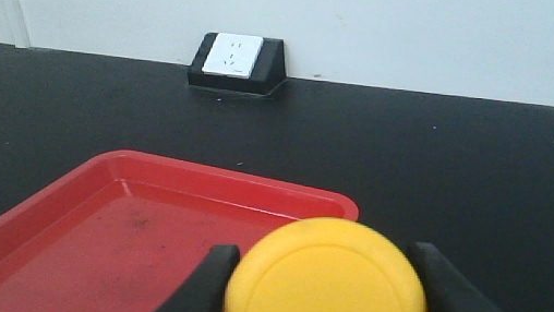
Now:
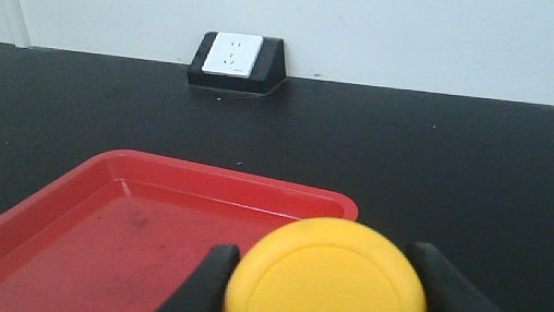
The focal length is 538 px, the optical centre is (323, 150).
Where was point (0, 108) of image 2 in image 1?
[0, 109]
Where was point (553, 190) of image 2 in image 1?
[553, 190]
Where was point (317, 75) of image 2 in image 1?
[318, 76]
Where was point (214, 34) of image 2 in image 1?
[214, 35]
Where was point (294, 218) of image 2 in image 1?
[294, 219]
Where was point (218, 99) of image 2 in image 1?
[219, 100]
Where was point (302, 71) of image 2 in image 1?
[302, 72]
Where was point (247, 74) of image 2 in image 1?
[247, 75]
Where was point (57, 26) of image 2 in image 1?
[57, 27]
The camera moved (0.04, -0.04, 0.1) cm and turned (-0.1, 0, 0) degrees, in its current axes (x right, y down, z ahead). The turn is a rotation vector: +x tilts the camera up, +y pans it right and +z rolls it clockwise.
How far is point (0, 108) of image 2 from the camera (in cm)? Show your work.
In image 1: (0, 109)
Lens distortion: small
With the camera's turn undone = (0, 109) rotated by (0.1, 0, 0) degrees = (0, 108)
Parallax in x = 0 - 0 = 0 px, too small to triangulate
Depth by eye ≈ 84.8 cm
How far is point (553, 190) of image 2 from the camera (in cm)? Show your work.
In image 1: (553, 190)
Lens distortion: small
With the camera's turn undone = (553, 190) rotated by (0.1, 0, 0) degrees = (553, 189)
Parallax in y = 189 - 190 = -1 px, too small to triangulate
Depth by eye ≈ 63.1 cm
